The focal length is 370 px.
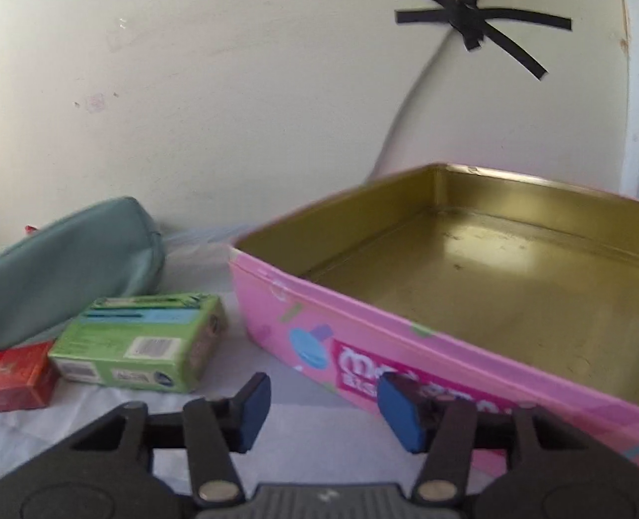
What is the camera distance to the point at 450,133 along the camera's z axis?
16.63 inches

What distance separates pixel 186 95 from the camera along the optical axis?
1.402ft

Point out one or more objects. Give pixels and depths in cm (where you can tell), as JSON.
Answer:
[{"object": "taped cable", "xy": [466, 32]}, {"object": "pink open biscuit tin", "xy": [418, 345]}, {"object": "green box", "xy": [140, 345], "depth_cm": 21.9}]

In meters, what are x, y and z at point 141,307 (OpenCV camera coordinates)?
(-0.137, 0.035, 0.260)

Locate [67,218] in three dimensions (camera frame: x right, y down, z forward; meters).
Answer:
(-0.236, -0.045, 0.288)

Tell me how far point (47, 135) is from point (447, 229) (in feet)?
2.01

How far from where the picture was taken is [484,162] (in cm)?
43.3

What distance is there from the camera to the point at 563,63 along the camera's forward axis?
0.35 metres

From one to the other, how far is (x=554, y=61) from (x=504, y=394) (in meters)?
0.46

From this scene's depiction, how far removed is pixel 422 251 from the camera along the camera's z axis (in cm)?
33.8

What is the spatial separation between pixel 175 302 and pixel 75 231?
135mm

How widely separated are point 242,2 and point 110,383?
431 millimetres

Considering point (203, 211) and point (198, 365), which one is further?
point (203, 211)

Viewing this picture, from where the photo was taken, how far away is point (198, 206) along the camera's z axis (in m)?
0.50

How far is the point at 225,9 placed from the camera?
14.59 inches

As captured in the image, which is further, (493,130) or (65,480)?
(493,130)

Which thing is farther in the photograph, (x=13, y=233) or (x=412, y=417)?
(x=13, y=233)

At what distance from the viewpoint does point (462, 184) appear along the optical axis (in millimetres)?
401
